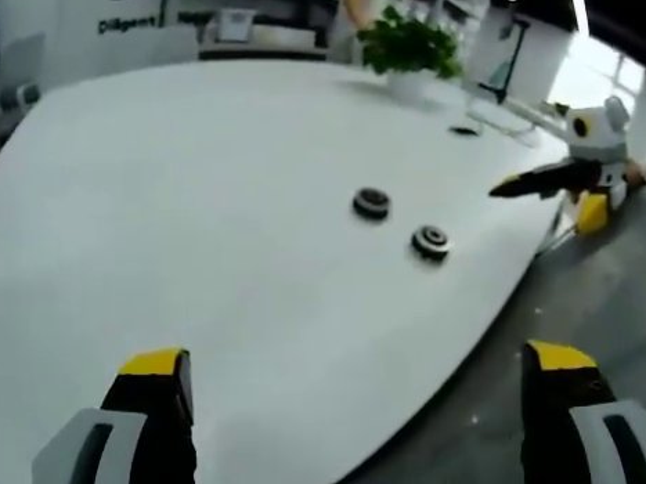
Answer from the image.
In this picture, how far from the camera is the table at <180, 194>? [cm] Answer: The depth is 30.0cm.
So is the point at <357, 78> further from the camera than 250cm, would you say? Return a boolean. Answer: false
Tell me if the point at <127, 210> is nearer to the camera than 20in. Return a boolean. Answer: true
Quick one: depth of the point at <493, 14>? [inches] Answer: That's 131.2in.
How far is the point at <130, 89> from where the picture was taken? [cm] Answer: Maybe 57.5cm.
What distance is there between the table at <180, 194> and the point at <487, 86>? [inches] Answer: Roughly 85.6in in a straight line.
